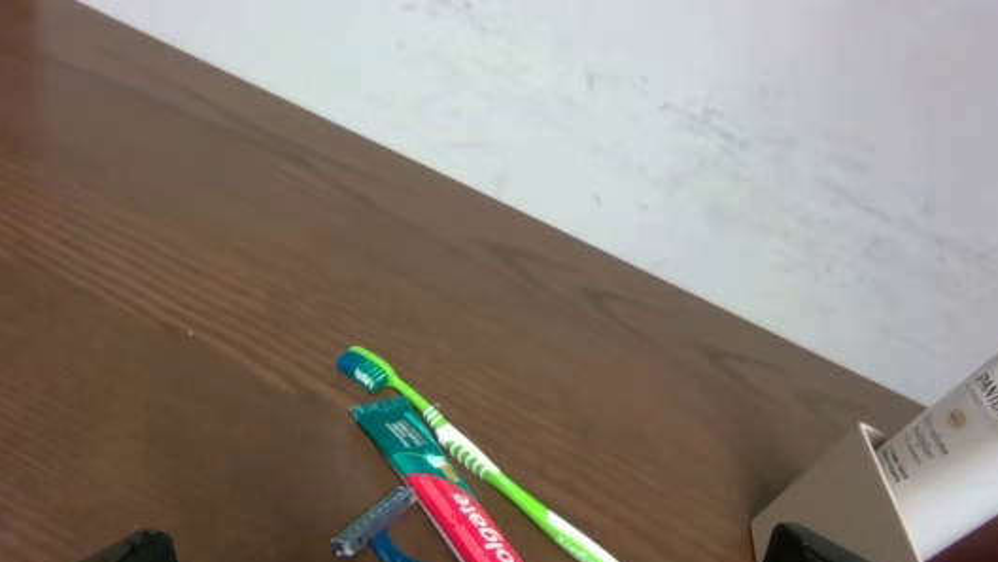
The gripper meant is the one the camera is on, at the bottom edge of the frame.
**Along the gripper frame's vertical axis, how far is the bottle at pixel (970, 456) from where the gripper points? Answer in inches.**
down by 3.3 inches

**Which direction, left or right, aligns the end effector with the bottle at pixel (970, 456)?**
right

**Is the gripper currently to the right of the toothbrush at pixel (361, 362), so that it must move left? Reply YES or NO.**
YES

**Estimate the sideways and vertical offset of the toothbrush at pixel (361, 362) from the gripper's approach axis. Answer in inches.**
left by 2.0 inches, down by 3.3 inches

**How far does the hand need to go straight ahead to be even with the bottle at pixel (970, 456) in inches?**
5.5 inches

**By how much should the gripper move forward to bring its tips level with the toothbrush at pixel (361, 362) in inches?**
8.8 inches

